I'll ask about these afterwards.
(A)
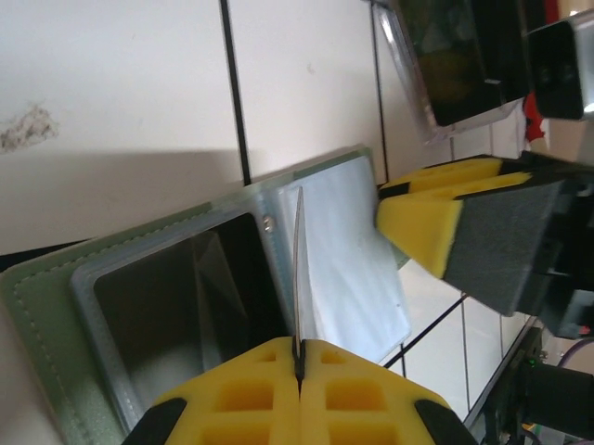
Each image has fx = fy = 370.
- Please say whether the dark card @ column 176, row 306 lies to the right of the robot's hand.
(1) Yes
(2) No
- 2
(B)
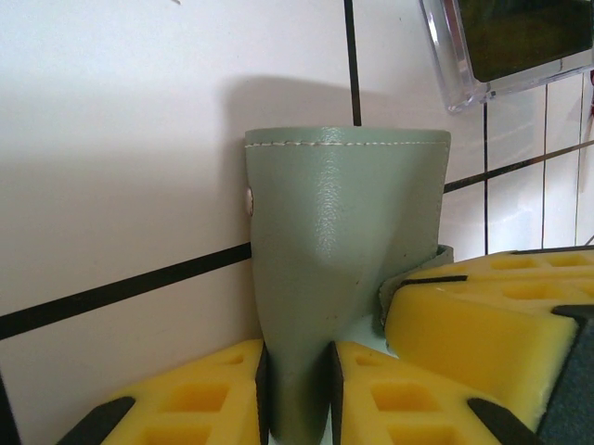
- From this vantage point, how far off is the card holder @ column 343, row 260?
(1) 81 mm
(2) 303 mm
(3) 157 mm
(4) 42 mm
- 1
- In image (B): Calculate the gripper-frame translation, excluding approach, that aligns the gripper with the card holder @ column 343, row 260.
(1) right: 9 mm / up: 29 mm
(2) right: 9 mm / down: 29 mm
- 1
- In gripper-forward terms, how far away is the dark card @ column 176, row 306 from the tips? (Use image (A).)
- 20 mm
